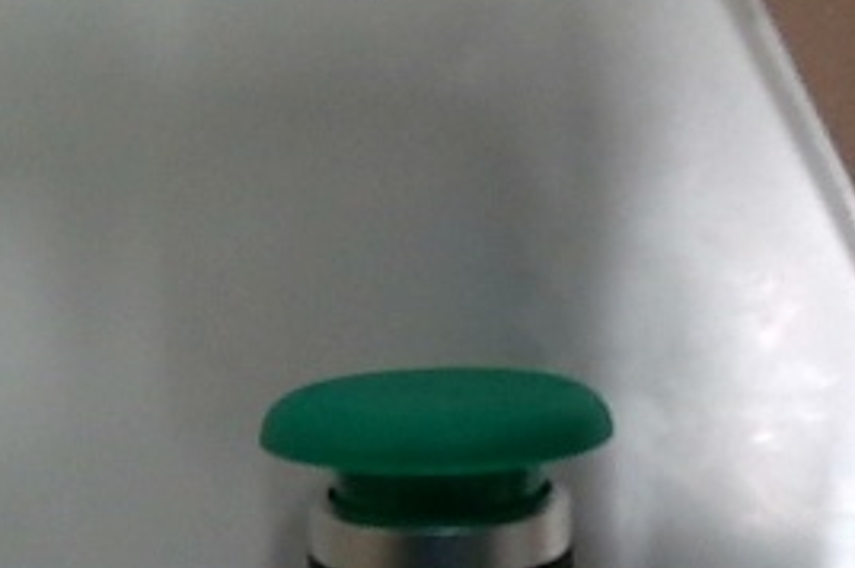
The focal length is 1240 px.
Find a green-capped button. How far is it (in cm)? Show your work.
Position in the image: (425, 445)
Edge pixels: (263, 446), (598, 446)
Apparent span = 598 − 263 = 335 px
Real span ≈ 3.9 cm
Distance = focal length × real span ÷ apparent span = 1240 × 3.9 ÷ 335 = 14.4 cm
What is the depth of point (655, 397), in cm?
17.4
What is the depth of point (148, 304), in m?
0.17
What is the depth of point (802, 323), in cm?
17.4
